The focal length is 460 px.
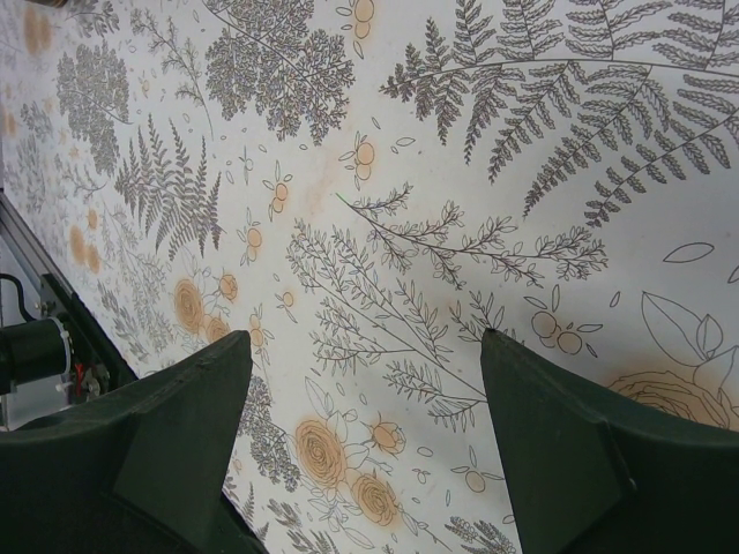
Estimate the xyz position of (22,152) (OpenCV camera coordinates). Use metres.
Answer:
(-0.410, -0.153, 0.529)

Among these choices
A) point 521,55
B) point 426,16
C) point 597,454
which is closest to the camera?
point 597,454

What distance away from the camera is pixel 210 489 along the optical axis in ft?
0.37

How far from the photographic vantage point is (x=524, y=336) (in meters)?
0.17

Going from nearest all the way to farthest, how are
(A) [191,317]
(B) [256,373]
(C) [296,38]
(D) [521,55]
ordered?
1. (D) [521,55]
2. (C) [296,38]
3. (B) [256,373]
4. (A) [191,317]

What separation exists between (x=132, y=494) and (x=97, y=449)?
0.049ft

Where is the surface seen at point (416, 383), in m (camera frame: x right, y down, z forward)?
(0.021, 0.045, 0.203)

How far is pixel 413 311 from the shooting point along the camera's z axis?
19.8cm

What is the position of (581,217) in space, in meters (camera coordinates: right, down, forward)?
(0.070, -0.021, 0.149)

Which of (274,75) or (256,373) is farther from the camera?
(256,373)

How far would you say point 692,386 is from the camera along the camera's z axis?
136mm

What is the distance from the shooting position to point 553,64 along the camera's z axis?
148 millimetres

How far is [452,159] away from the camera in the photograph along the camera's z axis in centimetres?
17.6

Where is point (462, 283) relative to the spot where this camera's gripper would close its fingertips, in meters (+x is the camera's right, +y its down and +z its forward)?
(0.038, -0.019, 0.032)

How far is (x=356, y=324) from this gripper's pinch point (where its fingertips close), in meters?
0.07

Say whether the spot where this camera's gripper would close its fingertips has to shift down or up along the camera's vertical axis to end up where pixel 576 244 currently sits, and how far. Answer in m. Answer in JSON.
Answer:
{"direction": "up", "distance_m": 0.032}

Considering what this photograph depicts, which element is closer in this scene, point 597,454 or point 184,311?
point 597,454

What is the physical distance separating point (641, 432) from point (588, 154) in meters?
0.10

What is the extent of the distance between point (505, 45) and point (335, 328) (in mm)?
145

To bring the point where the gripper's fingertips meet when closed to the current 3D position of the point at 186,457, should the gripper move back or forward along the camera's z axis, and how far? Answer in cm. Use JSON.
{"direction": "back", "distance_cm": 5.2}

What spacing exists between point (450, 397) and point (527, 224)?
0.08 meters

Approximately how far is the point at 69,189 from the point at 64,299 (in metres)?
0.13

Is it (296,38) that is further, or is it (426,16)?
(296,38)

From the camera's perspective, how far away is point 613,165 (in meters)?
0.14

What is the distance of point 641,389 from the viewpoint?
0.475 feet

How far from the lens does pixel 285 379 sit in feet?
0.86

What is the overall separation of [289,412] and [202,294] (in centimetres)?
10.5
